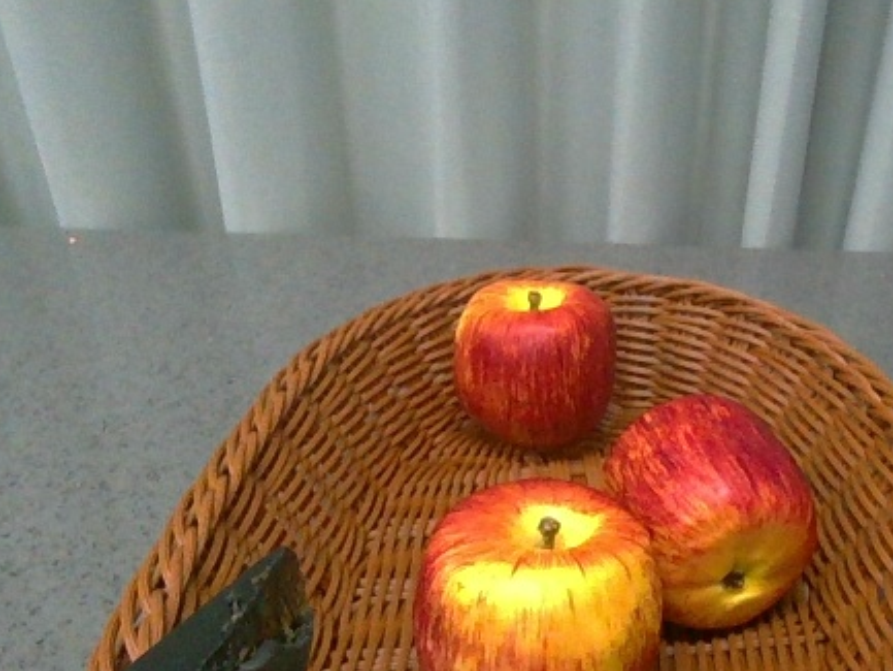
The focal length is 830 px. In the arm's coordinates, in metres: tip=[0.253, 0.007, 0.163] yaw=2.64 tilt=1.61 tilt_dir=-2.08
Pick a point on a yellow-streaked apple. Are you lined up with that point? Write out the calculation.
Yellow-streaked apple: at (537, 608)
Where the gripper would land if lowered vertically: below the image
Error right in the image ≈ -0.013 m
Error up in the image ≈ 0.076 m
Image right, in the arm's axes = (cos(yaw), sin(yaw)) = (cos(2.64), sin(2.64)) = (-0.877, 0.481)
Image up, in the arm's axes = (-sin(yaw), cos(yaw)) = (-0.481, -0.877)
Move = error right * image right + error up * image up = -0.013 * (-0.877, 0.481) + 0.076 * (-0.481, -0.877) = (-0.025, -0.073) m
New position = tip + move = (0.253, 0.007) + (-0.025, -0.073) = (0.228, -0.066) m
Length of the move = sqrt((-0.025)^2 + (-0.073)^2) = 0.077 m
Lined up (within 0.02 m)? 0.077 >= 0.02, so no
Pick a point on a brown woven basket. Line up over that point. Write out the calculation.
Brown woven basket: at (314, 436)
Where the gripper would land if lowered vertically: below the image
Error right in the image ≈ -0.098 m
Error up in the image ≈ 0.185 m
Image right, in the arm's axes = (cos(yaw), sin(yaw)) = (cos(2.64), sin(2.64)) = (-0.877, 0.481)
Image up, in the arm's axes = (-sin(yaw), cos(yaw)) = (-0.481, -0.877)
Move = error right * image right + error up * image up = -0.098 * (-0.877, 0.481) + 0.185 * (-0.481, -0.877) = (-0.003, -0.209) m
New position = tip + move = (0.253, 0.007) + (-0.003, -0.209) = (0.250, -0.202) m
Length of the move = sqrt((-0.003)^2 + (-0.209)^2) = 0.209 m
Lined up before moving (within 0.02 m)? 0.209 >= 0.02, so no
